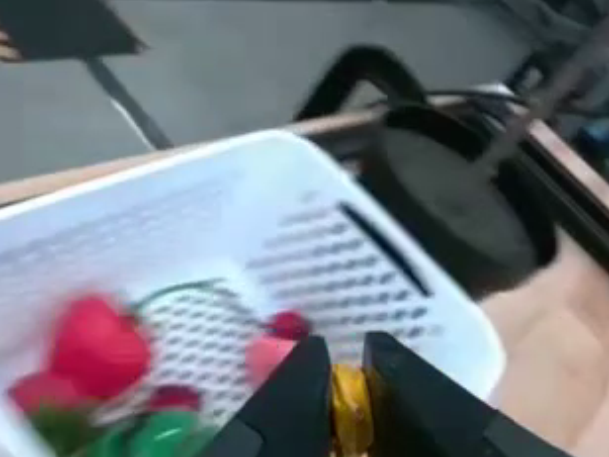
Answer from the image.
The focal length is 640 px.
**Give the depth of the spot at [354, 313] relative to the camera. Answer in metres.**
0.319 m

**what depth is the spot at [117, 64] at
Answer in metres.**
1.917 m

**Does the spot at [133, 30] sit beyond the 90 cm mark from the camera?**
yes

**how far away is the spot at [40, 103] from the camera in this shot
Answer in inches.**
64.3 in

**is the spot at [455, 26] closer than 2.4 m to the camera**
no

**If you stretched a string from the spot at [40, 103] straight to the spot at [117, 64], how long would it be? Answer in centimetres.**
35.1 cm

